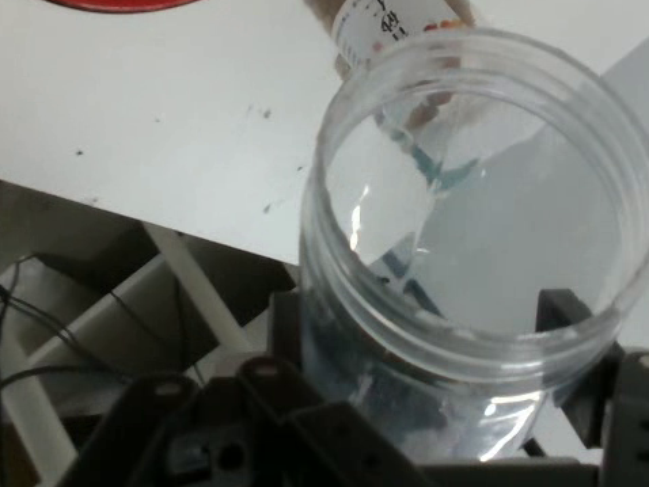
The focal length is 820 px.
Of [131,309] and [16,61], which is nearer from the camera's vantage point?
[16,61]

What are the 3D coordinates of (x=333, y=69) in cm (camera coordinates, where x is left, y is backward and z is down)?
(-0.5, -50.7, -10.8)

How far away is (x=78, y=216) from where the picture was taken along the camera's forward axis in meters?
1.474

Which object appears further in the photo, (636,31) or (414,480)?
(636,31)

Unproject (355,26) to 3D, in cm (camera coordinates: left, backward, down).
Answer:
(-1.5, -39.4, -10.5)

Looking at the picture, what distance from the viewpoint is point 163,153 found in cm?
47.2

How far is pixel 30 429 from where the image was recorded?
0.828 meters

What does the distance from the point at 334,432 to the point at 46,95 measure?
30.5 centimetres

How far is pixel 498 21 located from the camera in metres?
0.586

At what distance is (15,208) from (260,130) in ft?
3.142

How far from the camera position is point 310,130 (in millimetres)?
558

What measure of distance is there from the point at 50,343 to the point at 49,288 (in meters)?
0.216

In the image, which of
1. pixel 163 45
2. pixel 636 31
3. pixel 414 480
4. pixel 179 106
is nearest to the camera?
pixel 414 480

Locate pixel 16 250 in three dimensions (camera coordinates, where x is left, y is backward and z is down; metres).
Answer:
(0.546, -1.449, 0.012)

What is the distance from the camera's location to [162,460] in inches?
4.94

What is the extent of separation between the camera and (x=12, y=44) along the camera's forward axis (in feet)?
1.102

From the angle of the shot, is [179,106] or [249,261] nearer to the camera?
[179,106]

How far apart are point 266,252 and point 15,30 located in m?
0.384

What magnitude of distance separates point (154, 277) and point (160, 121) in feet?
3.144

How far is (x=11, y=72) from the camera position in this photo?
348 millimetres

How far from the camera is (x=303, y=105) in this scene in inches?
20.53

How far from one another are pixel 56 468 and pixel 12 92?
537 mm

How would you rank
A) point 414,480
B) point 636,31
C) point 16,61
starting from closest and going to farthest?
point 414,480, point 16,61, point 636,31
